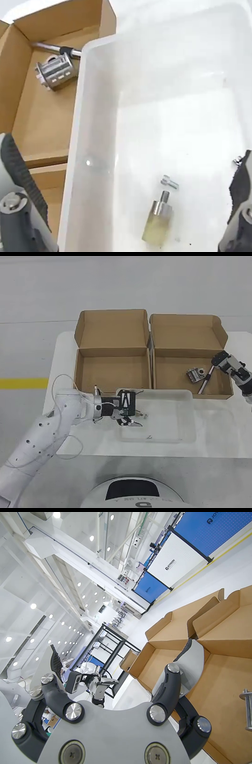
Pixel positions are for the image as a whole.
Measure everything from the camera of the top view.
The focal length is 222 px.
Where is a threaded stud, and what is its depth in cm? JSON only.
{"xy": [159, 220], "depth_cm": 24.3}
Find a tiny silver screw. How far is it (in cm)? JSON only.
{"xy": [169, 182], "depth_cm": 27.3}
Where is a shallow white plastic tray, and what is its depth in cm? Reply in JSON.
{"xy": [84, 114], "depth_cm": 25.7}
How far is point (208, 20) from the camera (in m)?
0.255
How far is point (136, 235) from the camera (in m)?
0.266
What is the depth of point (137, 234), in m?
0.267
